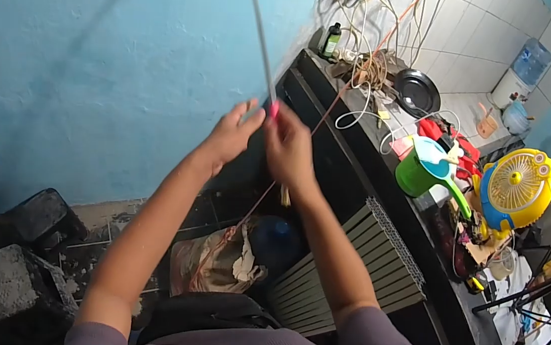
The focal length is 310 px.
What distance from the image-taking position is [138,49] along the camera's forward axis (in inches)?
33.55

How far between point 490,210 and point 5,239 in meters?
2.064

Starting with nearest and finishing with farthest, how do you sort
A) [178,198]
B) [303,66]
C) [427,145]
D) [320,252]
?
[178,198], [320,252], [427,145], [303,66]

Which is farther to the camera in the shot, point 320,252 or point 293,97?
point 293,97

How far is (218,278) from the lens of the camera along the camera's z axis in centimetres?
120.1

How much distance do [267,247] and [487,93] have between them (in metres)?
2.225

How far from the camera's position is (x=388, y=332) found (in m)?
0.331

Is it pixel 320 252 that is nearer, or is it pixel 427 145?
pixel 320 252

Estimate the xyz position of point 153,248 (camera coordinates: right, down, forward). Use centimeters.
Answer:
(-15.8, 10.3, 37.9)

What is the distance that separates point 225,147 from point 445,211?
659 millimetres

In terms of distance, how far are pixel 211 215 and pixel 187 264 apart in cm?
42.7

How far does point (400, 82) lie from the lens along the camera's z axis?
1.089m

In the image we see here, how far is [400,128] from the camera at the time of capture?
3.188 feet

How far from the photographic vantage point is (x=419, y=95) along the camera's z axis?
1.090 m

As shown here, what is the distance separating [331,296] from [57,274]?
126.5cm

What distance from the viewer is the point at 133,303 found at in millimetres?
355

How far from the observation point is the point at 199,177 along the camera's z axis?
0.410m

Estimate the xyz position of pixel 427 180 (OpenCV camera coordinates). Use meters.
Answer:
(0.409, 0.028, 0.762)

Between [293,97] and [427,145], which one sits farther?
[293,97]

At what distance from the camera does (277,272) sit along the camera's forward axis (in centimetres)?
135.0

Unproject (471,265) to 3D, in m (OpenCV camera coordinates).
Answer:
(0.535, 0.258, 0.686)

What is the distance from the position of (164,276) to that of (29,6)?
128.2cm

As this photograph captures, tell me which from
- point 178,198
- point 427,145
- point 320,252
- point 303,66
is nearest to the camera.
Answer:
point 178,198
